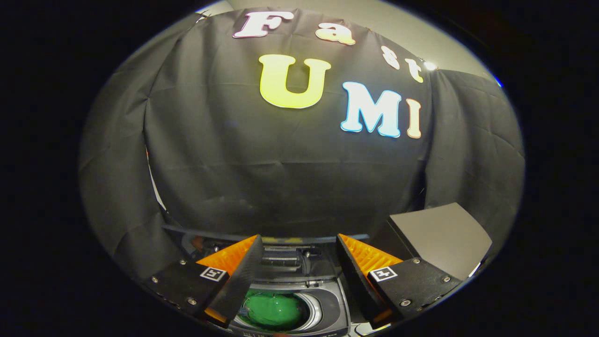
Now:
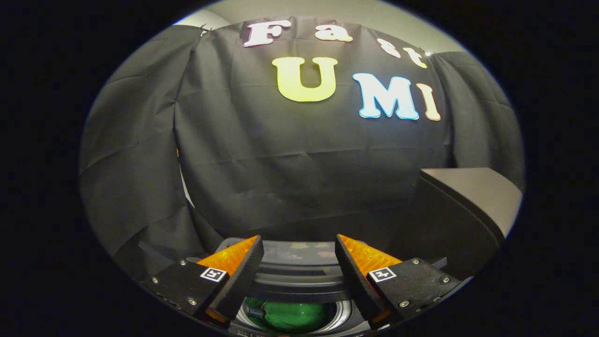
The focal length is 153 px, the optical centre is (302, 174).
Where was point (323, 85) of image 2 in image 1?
[309, 91]
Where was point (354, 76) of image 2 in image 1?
[345, 84]
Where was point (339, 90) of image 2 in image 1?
[325, 98]
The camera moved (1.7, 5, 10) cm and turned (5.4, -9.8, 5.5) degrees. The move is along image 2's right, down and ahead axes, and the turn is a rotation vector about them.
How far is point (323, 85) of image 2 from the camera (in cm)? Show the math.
Same point in image 1: (309, 91)
Lens distortion: too large to triangulate
Depth ≈ 53.0 cm
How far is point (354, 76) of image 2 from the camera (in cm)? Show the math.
Same point in image 1: (345, 84)
Lens distortion: too large to triangulate
Depth ≈ 52.1 cm
